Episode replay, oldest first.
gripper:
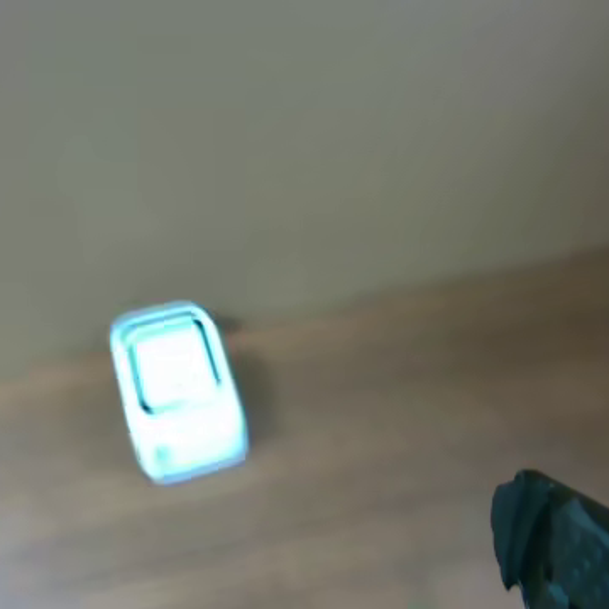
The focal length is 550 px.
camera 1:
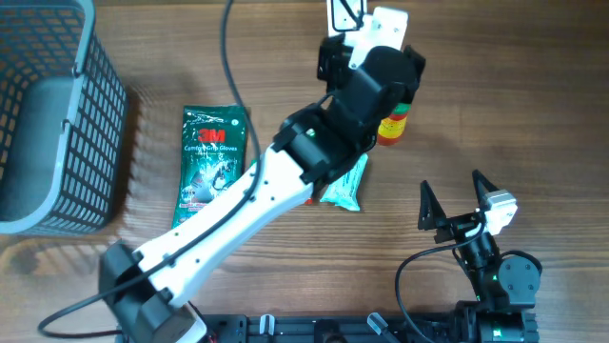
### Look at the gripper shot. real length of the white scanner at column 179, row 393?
around 15.3 cm

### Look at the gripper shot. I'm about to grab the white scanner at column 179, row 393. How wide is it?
around 9.4 cm

